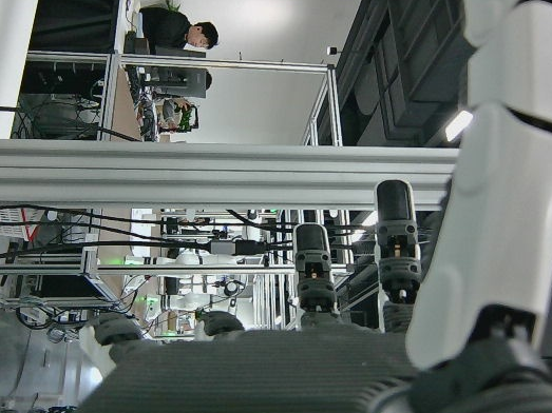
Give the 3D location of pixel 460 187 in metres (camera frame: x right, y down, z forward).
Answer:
(0.039, -0.004, 0.104)

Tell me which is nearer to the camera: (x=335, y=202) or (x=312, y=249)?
(x=312, y=249)

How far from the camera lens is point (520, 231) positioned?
3.62 inches

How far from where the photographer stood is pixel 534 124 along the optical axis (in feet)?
0.329

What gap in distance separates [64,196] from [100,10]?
8.412 ft

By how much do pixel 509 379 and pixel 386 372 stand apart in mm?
28

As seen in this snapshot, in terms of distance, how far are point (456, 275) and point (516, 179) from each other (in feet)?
0.071

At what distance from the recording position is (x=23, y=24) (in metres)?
1.277

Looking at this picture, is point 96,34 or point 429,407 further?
point 96,34

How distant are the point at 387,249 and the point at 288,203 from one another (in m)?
0.248

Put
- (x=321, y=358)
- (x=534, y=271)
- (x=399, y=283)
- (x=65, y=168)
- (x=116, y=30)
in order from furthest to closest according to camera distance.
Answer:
(x=116, y=30), (x=65, y=168), (x=399, y=283), (x=321, y=358), (x=534, y=271)

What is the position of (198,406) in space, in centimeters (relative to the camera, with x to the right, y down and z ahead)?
(-1.5, 3.8, 9.4)

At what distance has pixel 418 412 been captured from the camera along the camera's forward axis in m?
0.094

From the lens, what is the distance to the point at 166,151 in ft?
1.545

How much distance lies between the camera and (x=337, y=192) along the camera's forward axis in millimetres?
484

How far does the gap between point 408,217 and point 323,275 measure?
58 mm

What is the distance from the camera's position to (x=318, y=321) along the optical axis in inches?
8.91

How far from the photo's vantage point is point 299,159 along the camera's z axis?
1.590 ft

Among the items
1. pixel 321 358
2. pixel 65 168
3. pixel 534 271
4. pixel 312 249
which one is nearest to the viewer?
pixel 534 271

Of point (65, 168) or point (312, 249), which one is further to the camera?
point (65, 168)

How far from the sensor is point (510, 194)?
9.4 cm

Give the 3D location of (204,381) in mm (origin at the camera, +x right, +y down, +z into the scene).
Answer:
(-14, 35, 99)
